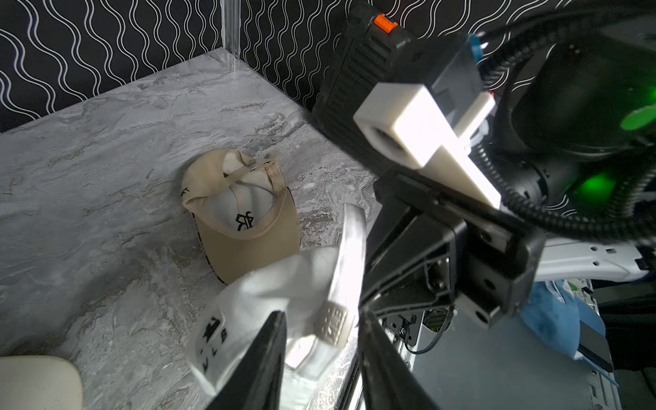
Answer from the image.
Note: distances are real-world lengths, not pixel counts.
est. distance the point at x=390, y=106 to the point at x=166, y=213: 44.5 centimeters.
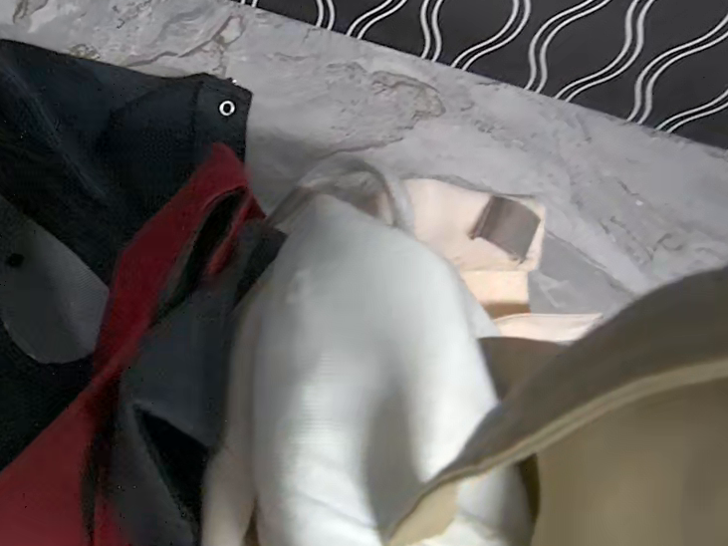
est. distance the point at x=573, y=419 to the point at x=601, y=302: 37.1 centimeters.
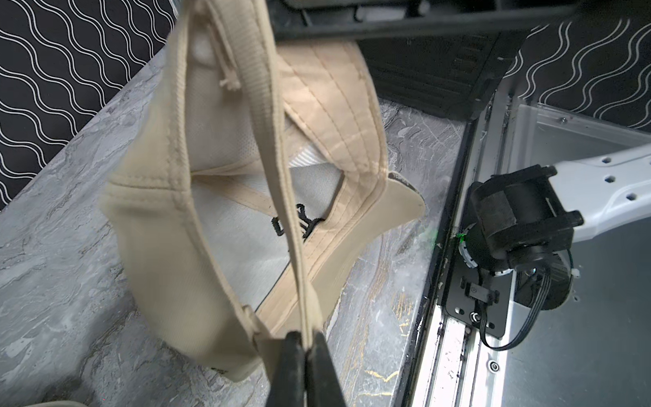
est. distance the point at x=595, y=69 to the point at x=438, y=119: 22.1 centimeters.
